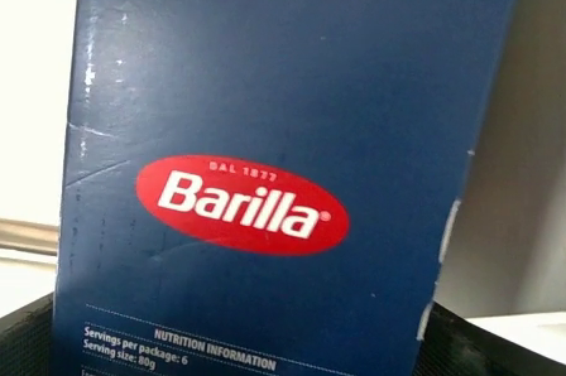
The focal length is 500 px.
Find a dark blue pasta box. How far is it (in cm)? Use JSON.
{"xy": [281, 80], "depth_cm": 8.2}
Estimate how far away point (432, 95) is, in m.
0.077
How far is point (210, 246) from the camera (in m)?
0.090
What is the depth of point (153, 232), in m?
0.092
